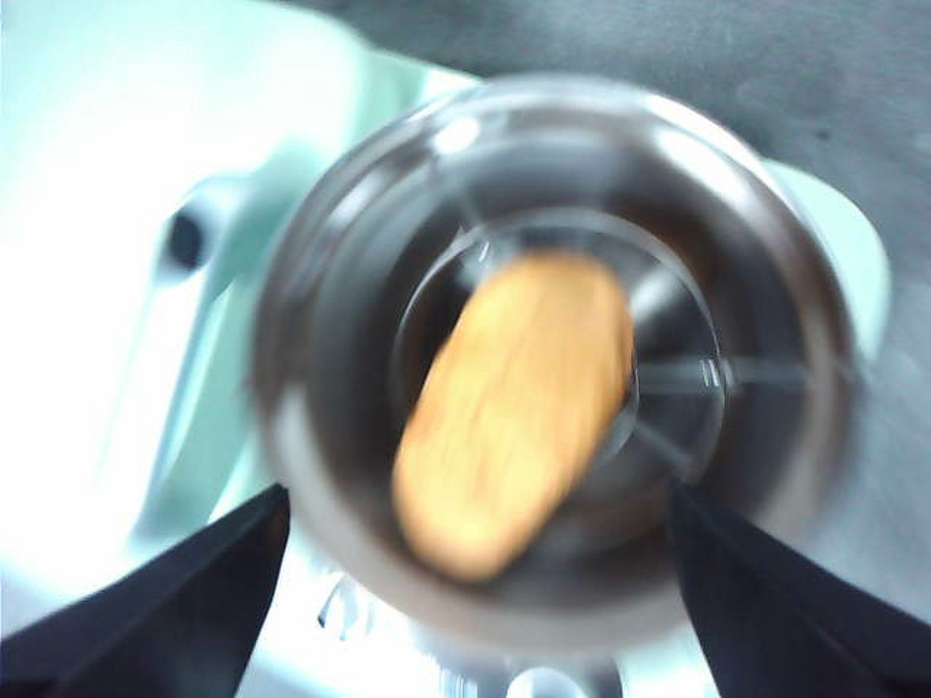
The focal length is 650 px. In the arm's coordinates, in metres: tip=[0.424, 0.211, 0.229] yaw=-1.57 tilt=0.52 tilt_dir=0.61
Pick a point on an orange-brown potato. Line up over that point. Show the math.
Orange-brown potato: pixel (525, 384)
Going straight down, the gripper lands at: (540, 468)
Error right in the picture: about -0.004 m
Error up in the picture: about 0.022 m
Picture right, in the arm's axes = (cos(yaw), sin(yaw)) = (cos(-1.57), sin(-1.57)) = (0.001, -1.000)
Picture up, in the arm's axes = (-sin(yaw), cos(yaw)) = (1.000, 0.001)
Move = error right * picture right + error up * picture up = -0.004 * (0.001, -1.000) + 0.022 * (1.000, 0.001) = (0.022, 0.004) m
Goal = tip + move = (0.424, 0.211) + (0.022, 0.004) = (0.446, 0.215) m
Length of the move = sqrt(0.022^2 + 0.004^2) = 0.022 m
Lined up already (within 0.02 m)? 0.022 >= 0.02, so no
